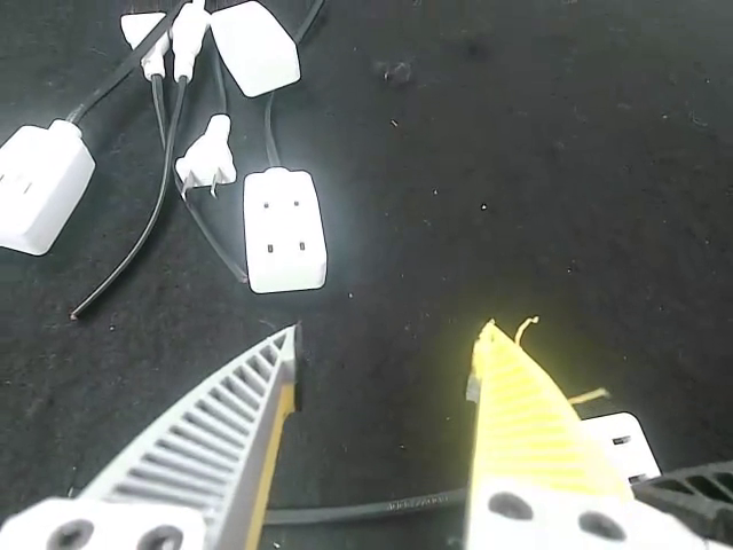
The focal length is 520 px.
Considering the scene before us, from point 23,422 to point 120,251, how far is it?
0.235 feet

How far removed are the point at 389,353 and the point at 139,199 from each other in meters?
0.128

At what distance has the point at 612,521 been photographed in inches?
2.75

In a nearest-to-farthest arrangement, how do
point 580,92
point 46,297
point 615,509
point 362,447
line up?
point 615,509, point 362,447, point 46,297, point 580,92

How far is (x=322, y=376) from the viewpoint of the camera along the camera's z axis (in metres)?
0.194

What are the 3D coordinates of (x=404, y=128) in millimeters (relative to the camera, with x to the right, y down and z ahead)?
(26, -70, 262)

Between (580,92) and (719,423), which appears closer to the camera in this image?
(719,423)

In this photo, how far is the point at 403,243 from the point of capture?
227 millimetres

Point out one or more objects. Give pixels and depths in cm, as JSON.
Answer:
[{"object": "white socket", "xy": [284, 227], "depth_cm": 20.0}, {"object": "loose plug", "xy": [207, 166], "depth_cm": 22.4}]

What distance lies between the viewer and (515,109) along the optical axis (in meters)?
0.275

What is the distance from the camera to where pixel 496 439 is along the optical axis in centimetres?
8.8

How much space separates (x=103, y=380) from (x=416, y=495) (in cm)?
11.7

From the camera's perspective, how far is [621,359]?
20.6 cm

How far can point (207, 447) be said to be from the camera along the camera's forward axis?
8.6 centimetres

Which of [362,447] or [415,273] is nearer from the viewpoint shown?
[362,447]

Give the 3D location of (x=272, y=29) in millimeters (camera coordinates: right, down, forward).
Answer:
(-39, -117, 256)

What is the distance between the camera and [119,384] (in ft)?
0.616

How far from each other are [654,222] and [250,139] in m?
0.193
